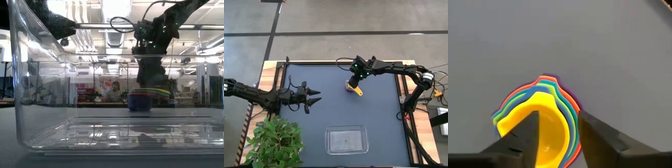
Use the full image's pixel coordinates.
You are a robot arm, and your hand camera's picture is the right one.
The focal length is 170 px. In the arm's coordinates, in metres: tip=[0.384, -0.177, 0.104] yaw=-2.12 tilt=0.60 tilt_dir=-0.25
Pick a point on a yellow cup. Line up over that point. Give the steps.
Yellow cup: pixel (547, 128)
Going straight down, the gripper lands at: (566, 122)
Offset right in the image ≈ -0.017 m
Offset up in the image ≈ -0.005 m
Image right, in the arm's axes = (cos(yaw), sin(yaw)) = (cos(-2.12), sin(-2.12)) = (-0.522, -0.853)
Image up, in the arm's axes = (-sin(yaw), cos(yaw)) = (0.853, -0.522)
Move = offset right × image right + offset up × image up = -0.017 × (-0.522, -0.853) + (-0.005) × (0.853, -0.522) = (0.005, 0.017) m
Target = tip + move = (0.384, -0.177) + (0.005, 0.017) = (0.389, -0.160) m
Length of the move = √(0.005² + 0.017²) = 0.018 m
Already lined up (within 0.02 m)? 0.018 < 0.02, so yes
